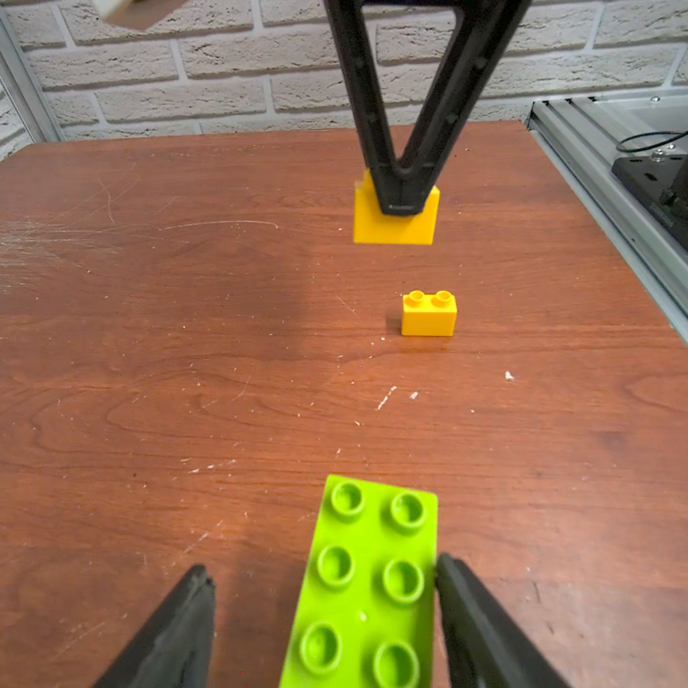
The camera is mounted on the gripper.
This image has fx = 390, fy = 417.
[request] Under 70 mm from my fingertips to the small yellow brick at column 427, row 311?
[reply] no
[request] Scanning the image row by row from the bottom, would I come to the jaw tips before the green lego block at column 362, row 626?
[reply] no
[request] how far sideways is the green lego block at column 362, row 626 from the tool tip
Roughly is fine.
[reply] right 8 mm
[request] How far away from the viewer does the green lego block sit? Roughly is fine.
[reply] roughly 91 mm
